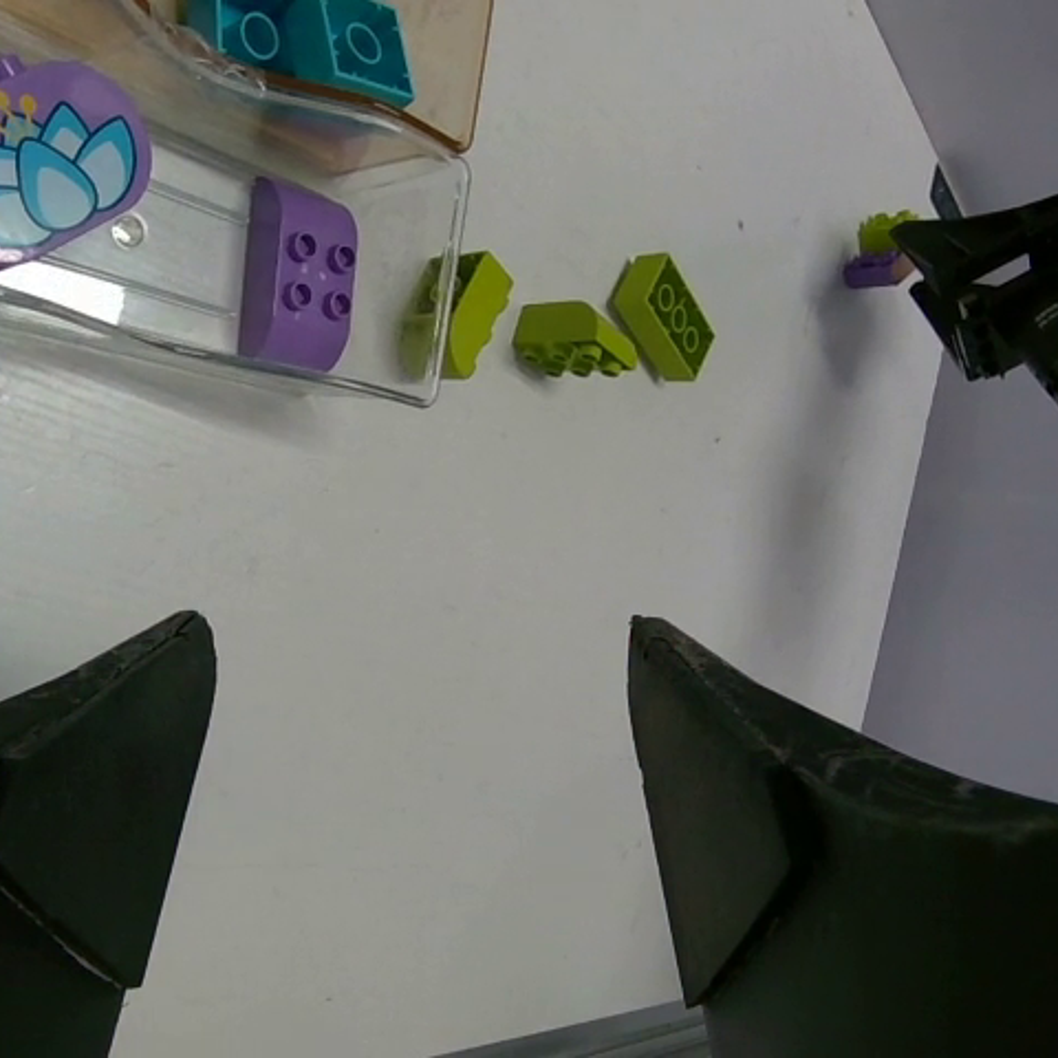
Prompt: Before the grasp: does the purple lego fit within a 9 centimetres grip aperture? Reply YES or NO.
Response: YES

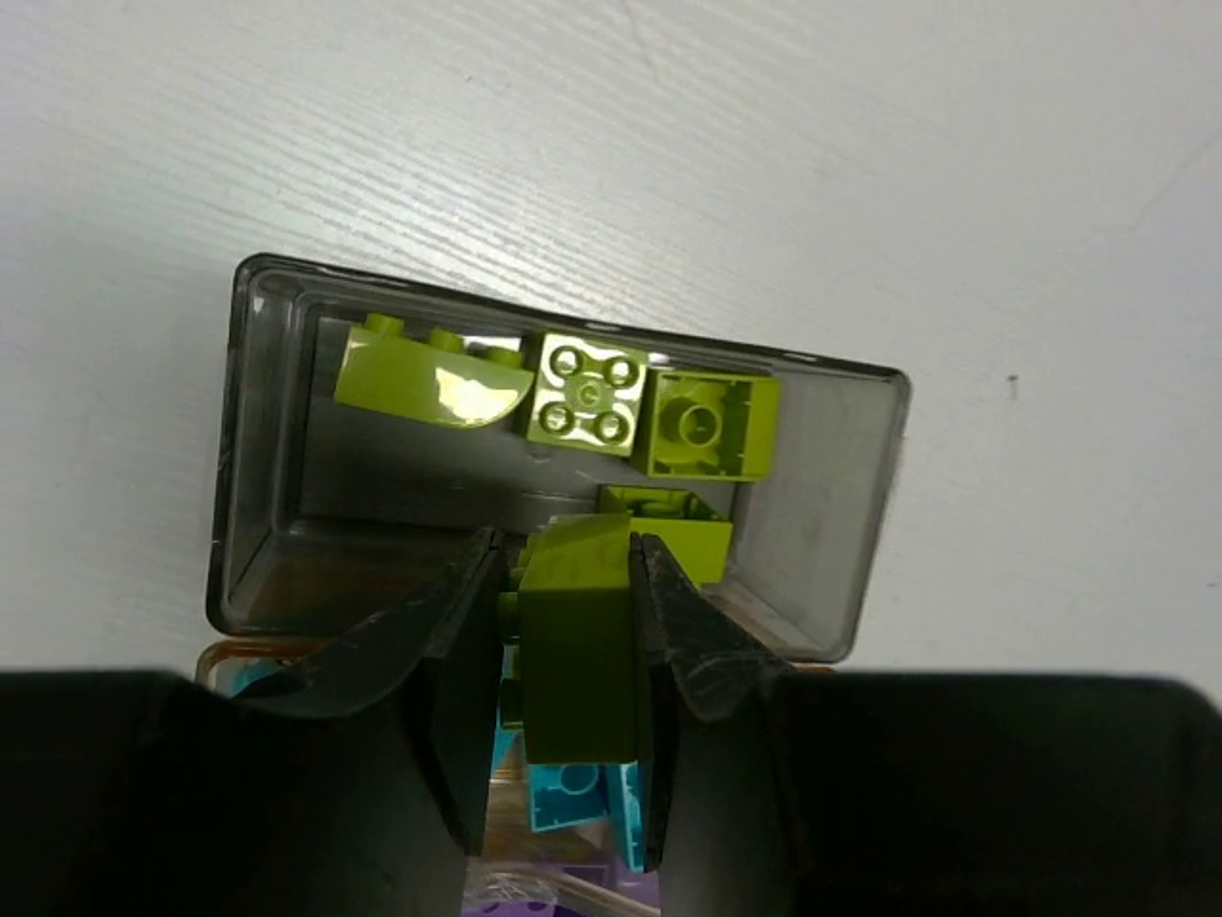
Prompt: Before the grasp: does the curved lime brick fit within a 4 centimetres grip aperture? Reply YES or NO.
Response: YES

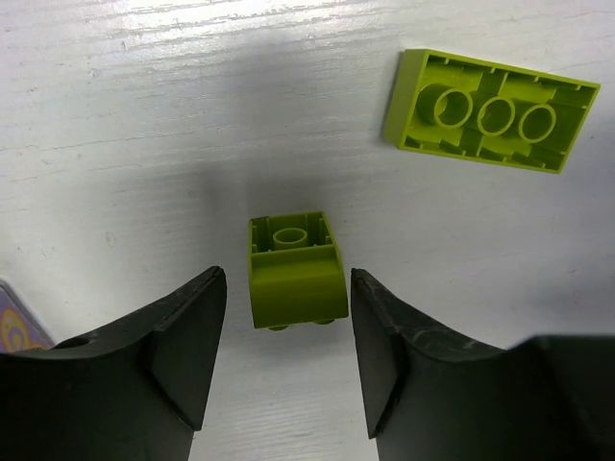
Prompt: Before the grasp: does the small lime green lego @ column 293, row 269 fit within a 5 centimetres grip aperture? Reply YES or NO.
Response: YES

